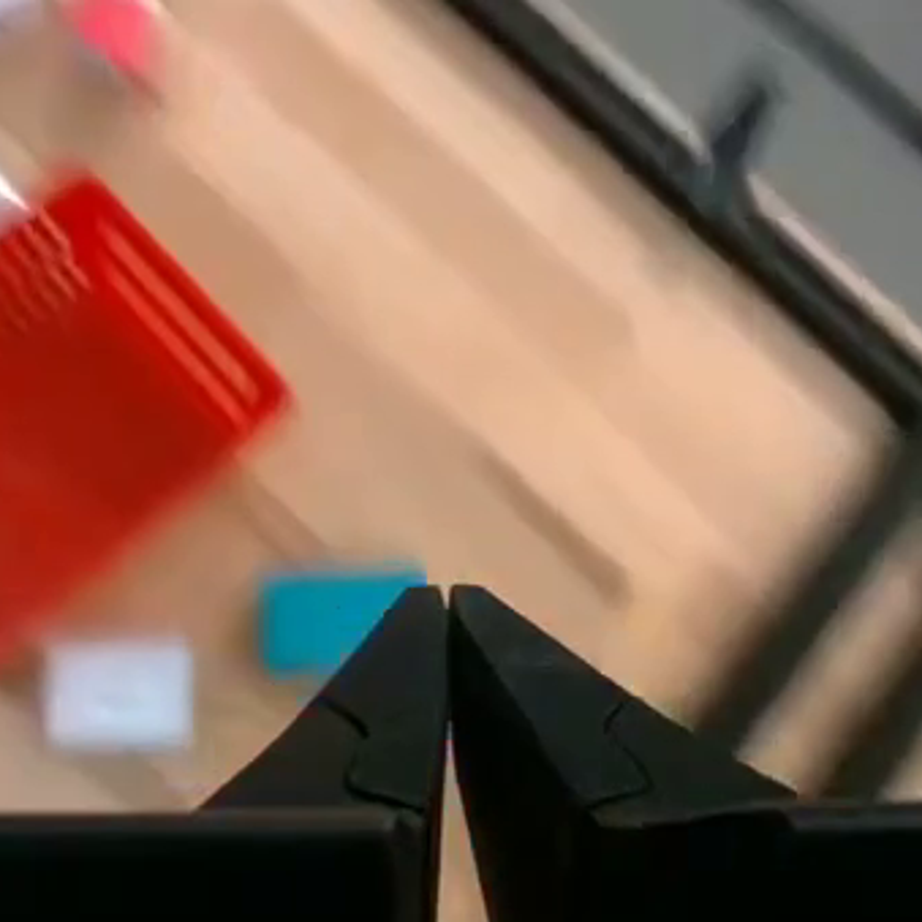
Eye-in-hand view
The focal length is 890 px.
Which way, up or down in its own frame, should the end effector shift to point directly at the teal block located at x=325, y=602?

Down

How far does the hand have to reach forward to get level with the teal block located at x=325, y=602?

7.6 inches

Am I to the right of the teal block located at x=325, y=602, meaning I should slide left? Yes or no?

Yes

